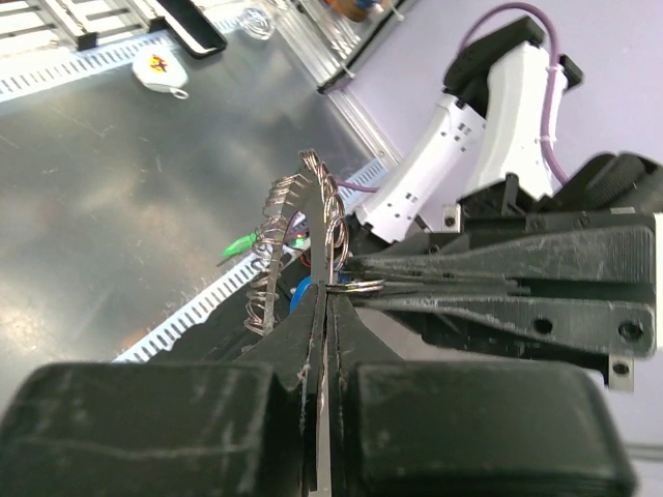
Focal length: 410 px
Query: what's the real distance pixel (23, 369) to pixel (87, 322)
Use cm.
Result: around 7.3 centimeters
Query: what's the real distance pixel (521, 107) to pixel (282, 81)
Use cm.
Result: around 49.3 centimeters
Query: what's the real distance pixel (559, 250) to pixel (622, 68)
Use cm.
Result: around 53.7 centimeters
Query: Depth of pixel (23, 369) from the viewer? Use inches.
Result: around 16.7 inches
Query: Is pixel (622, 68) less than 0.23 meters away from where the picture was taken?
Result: no
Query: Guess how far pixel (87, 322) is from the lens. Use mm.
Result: around 466 millimeters
